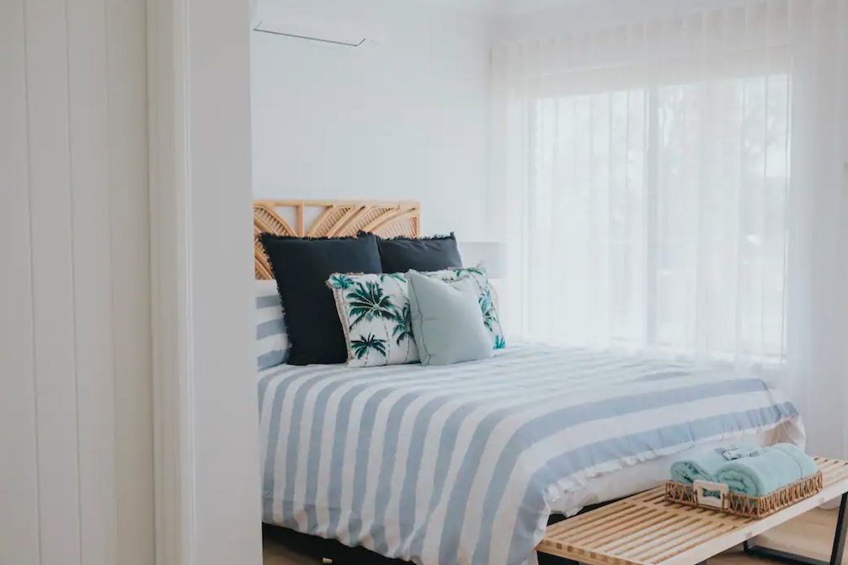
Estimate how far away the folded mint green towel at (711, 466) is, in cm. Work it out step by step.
Edge pixels: (672, 464), (757, 453)
Actual size ≈ 27.5 cm
Apparent size = sqrt((757 - 672)^2 + (464 - 453)^2) = 86 px
Focal length ≈ 970 px
Distance from the camera = focal length * actual size / apparent size = 970 * 27.5 / 86 = 310.2 cm
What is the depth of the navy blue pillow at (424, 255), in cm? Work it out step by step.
Edge pixels: (380, 257), (459, 251)
Actual size ≈ 37.3 cm
Apparent size = sqrt((459 - 380)^2 + (257 - 251)^2) = 79 px
Distance from the camera = focal length * actual size / apparent size = 970 * 37.3 / 79 = 458.0 cm
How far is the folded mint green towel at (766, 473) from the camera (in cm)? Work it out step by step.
Edge pixels: (721, 482), (804, 452)
Actual size ≈ 27.9 cm
Apparent size = sqrt((804 - 721)^2 + (482 - 452)^2) = 88 px
Distance from the camera = focal length * actual size / apparent size = 970 * 27.9 / 88 = 307.5 cm
